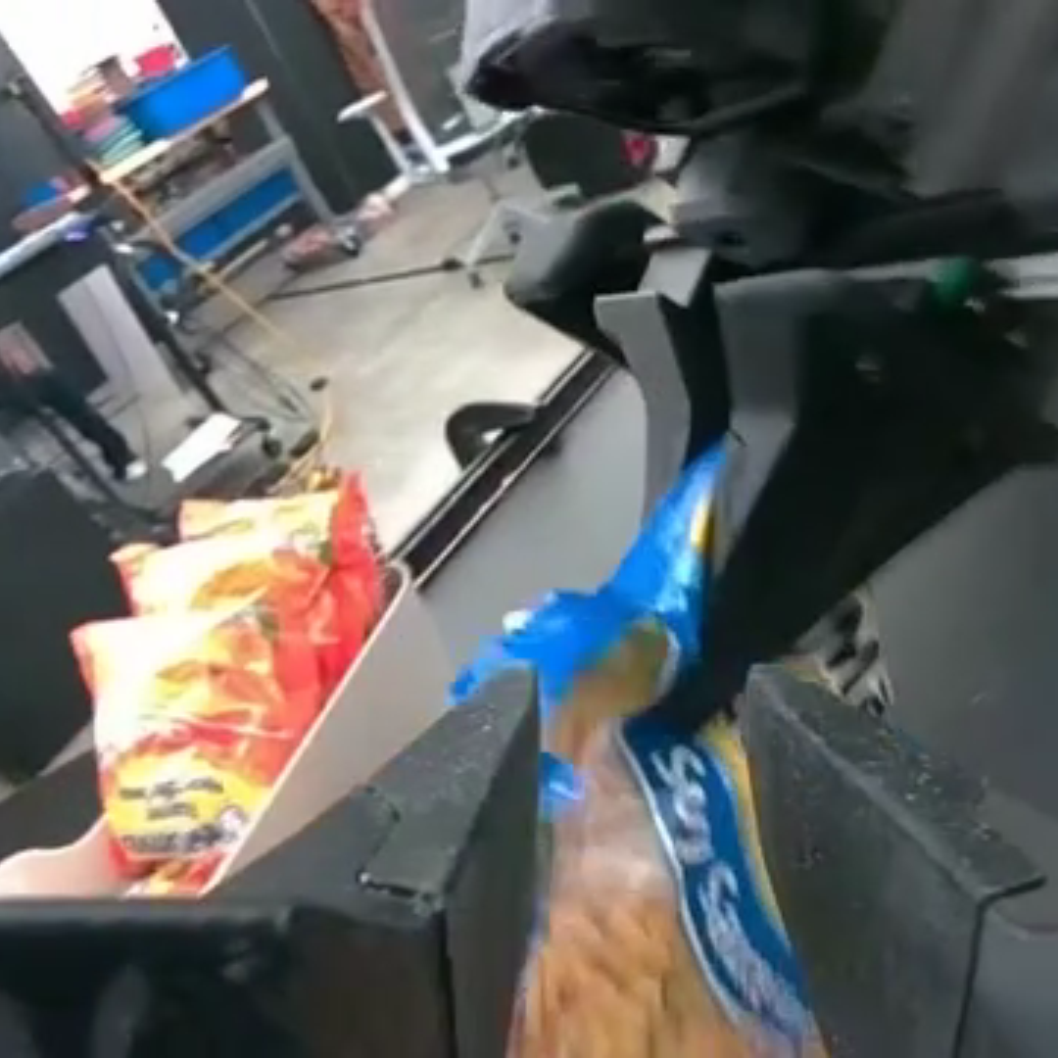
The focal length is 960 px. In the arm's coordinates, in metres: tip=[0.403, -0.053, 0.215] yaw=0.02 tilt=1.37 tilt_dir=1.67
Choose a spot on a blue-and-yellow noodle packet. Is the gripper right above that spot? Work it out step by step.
Blue-and-yellow noodle packet: pixel (662, 968)
Going straight down, the gripper lands at: (755, 943)
Gap right in the image ≈ -0.013 m
Gap up in the image ≈ -0.002 m
Image right, in the arm's axes = (cos(yaw), sin(yaw)) = (cos(0.02), sin(0.02)) = (1.000, 0.020)
Image up, in the arm's axes = (-sin(yaw), cos(yaw)) = (-0.020, 1.000)
Move = gap right × image right + gap up × image up = -0.013 × (1.000, 0.020) + (-0.002) × (-0.020, 1.000) = (-0.013, -0.002) m
Goal = tip + move = (0.403, -0.053) + (-0.013, -0.002) = (0.390, -0.055) m
Length of the move = √((-0.013)² + (-0.002)²) = 0.013 m
Lined up (within 0.02 m)? 0.013 < 0.02, so yes
